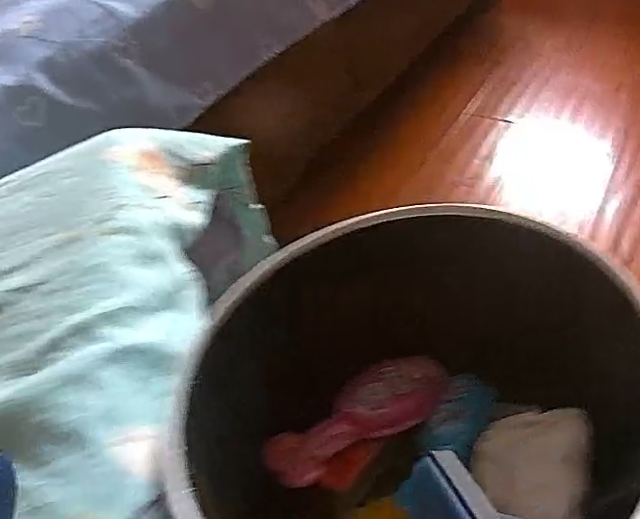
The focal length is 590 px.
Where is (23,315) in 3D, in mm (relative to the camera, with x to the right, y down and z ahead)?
(-148, 27, 271)

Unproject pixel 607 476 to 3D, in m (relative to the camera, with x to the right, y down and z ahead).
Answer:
(0.122, 0.085, 0.214)

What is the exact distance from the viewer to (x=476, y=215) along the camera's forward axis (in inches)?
10.92

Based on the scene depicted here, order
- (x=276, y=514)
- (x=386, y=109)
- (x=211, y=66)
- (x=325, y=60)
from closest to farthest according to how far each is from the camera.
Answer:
1. (x=276, y=514)
2. (x=211, y=66)
3. (x=325, y=60)
4. (x=386, y=109)

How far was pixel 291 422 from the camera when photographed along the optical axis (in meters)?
0.299

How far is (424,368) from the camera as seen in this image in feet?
1.050

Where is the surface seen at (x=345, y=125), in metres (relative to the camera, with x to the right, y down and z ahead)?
(0.055, -0.260, 1.146)

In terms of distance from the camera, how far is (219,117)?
0.857 meters

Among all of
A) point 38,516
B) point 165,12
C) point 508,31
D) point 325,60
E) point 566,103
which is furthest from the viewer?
point 508,31

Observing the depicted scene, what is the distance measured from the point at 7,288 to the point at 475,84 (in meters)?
1.194

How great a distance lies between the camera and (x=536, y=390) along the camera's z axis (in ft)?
0.996

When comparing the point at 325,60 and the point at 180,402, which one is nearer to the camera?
the point at 180,402

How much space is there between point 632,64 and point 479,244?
1.233 metres

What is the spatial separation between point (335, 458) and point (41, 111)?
55.0 centimetres

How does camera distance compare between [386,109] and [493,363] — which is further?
[386,109]

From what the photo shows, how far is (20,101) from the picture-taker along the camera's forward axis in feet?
2.004

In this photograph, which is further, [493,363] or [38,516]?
[493,363]

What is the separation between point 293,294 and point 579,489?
161 millimetres

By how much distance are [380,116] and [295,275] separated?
3.417 ft

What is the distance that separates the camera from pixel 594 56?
1274mm

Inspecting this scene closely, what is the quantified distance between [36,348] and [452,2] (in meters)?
1.392

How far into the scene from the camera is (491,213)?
0.275m

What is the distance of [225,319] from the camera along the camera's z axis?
26.3cm
